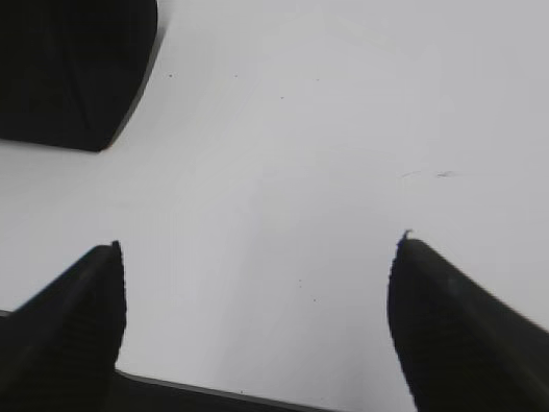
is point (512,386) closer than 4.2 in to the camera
yes
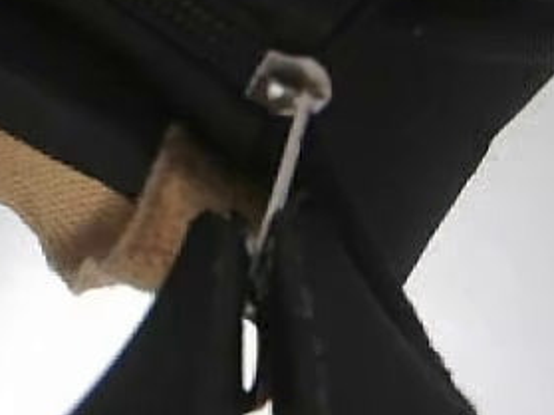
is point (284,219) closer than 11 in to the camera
yes
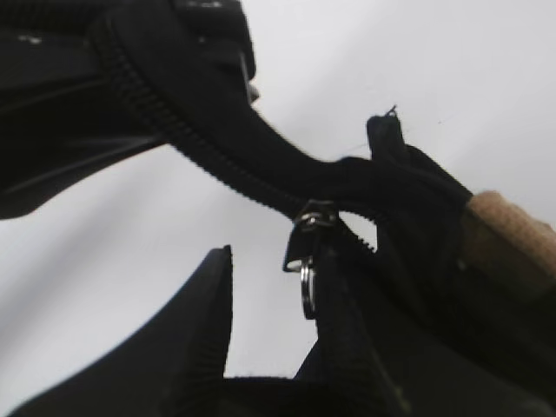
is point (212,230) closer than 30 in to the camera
yes
